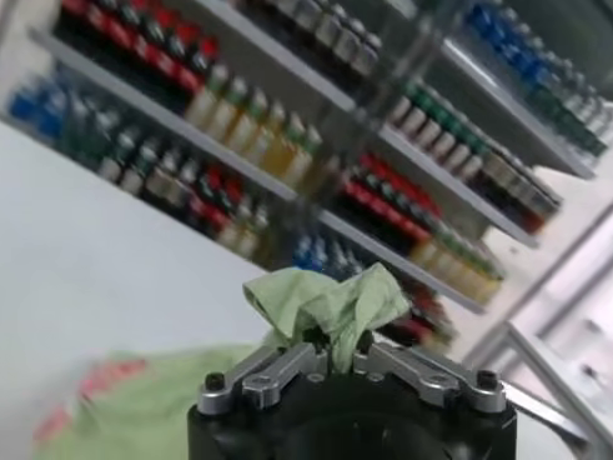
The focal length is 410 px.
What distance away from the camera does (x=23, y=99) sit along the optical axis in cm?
121.9

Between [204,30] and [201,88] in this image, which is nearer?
[201,88]

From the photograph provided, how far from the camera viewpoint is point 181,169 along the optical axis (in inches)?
55.51

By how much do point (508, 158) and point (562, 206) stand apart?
1.138 ft

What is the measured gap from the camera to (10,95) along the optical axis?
1268 mm

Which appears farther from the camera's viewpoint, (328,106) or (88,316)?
(328,106)

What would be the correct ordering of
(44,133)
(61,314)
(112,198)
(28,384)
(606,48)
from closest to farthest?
(28,384), (61,314), (112,198), (44,133), (606,48)

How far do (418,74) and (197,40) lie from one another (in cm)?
68.7

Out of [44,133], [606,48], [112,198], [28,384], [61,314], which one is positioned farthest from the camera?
[606,48]

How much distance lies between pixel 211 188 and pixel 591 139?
1.460 meters

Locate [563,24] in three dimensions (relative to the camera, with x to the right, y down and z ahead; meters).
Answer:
(0.922, -0.735, 1.461)

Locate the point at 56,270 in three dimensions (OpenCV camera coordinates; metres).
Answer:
(-0.226, 0.037, 0.374)

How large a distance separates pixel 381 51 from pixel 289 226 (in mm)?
648

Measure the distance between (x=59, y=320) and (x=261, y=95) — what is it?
1.177 m

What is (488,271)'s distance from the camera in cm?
168.7

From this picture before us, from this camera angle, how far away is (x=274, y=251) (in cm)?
140.8

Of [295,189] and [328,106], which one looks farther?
[328,106]

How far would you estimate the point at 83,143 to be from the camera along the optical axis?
1283 millimetres

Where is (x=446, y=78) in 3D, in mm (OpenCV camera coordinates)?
(552, -597, 1619)

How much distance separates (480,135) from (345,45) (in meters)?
0.594

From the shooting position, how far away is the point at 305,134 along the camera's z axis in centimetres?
141.7

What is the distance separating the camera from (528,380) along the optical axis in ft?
9.112

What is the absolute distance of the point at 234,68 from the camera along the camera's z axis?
61.08 inches
